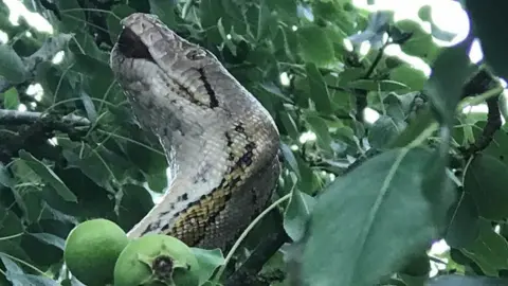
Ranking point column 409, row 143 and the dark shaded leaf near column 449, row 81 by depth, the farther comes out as point column 409, row 143.
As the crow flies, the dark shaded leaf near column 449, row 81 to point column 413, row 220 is ten centimetres.
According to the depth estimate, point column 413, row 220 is seventy-four centimetres from the camera.
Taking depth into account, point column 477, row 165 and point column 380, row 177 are eighteen centimetres apart.
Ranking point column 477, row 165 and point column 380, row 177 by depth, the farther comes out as point column 477, row 165.
